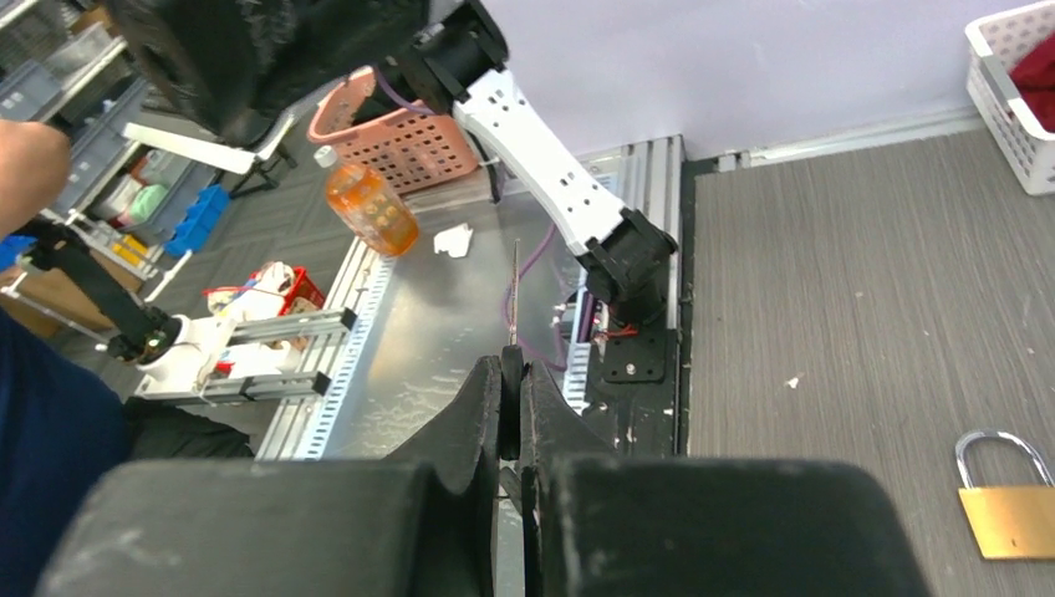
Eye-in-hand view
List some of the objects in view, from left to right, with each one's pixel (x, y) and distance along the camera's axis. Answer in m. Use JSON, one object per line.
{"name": "gray storage bin", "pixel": [103, 142], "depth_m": 3.100}
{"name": "gray storage bin", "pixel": [159, 228], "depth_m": 3.214}
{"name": "blue plastic bin", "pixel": [192, 234], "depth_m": 3.175}
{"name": "red plastic basket", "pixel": [302, 287], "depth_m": 2.102}
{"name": "orange plastic bottle", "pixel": [358, 194], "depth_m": 0.810}
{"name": "pink plastic basket", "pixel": [412, 151], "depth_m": 0.916}
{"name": "white plastic basket", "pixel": [998, 41], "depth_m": 0.596}
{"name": "brass padlock", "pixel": [1015, 522], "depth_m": 0.390}

